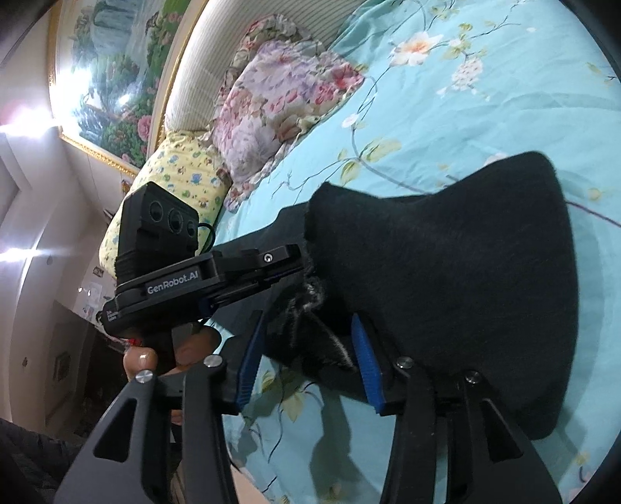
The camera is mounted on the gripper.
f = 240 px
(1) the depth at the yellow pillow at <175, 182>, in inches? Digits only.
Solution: 23
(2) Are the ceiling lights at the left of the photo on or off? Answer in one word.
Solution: On
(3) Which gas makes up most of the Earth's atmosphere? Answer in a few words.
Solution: Nitrogen, about 78 percent
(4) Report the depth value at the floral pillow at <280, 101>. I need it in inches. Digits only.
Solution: 15
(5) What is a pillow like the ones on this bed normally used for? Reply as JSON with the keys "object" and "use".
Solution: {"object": "pillow", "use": "supporting the head while resting or sleeping"}
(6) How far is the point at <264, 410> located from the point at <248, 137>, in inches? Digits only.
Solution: 20
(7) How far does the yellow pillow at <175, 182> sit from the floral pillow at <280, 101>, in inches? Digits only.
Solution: 16
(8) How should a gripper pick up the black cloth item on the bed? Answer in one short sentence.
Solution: Pinch a layer of the fabric gently but firmly and lift it slowly so it doesn't slip or snag.
